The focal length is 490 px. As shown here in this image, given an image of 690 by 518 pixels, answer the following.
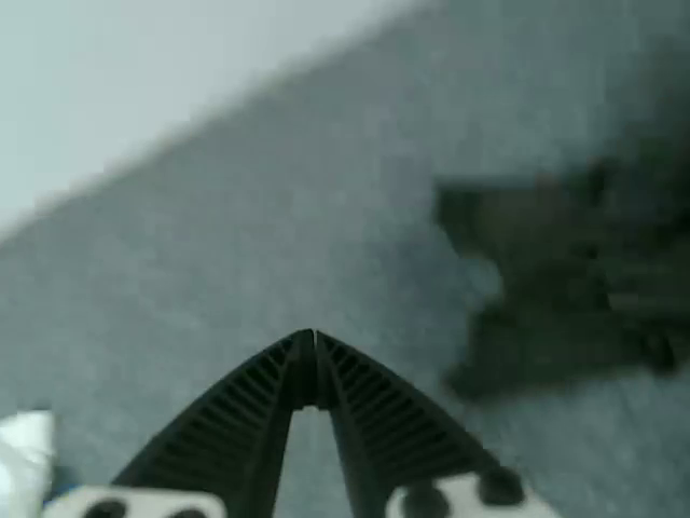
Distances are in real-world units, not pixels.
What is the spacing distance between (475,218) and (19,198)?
1.371 ft

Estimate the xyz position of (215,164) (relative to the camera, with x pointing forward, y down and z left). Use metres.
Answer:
(0.450, -0.089, 0.119)

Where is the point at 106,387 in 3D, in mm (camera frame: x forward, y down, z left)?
(372, 96, 181)

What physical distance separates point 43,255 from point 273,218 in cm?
21.4

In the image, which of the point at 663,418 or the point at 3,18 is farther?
the point at 3,18

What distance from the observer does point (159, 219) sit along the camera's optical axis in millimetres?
433

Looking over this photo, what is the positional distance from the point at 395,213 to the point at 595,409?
196mm

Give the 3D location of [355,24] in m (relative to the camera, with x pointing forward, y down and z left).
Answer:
(0.502, -0.243, -0.012)

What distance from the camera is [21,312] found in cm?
41.7

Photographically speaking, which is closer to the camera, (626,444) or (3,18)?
(626,444)

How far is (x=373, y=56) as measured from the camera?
0.476 meters

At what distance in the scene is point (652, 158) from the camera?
0.372 m

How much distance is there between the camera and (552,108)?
0.410 meters

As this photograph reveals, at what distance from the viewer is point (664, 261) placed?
1.104 feet

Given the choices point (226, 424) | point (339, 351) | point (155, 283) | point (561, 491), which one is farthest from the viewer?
point (155, 283)

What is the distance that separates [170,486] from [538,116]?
412 mm

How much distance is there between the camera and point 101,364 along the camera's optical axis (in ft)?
1.251

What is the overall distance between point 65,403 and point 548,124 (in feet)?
1.449

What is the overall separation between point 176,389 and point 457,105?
330 mm

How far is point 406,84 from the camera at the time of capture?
1.484 feet

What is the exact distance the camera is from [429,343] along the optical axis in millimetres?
343

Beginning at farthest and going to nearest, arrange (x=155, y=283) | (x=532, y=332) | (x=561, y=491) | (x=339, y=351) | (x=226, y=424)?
(x=155, y=283) → (x=532, y=332) → (x=561, y=491) → (x=339, y=351) → (x=226, y=424)

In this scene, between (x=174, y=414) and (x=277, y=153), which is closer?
(x=174, y=414)
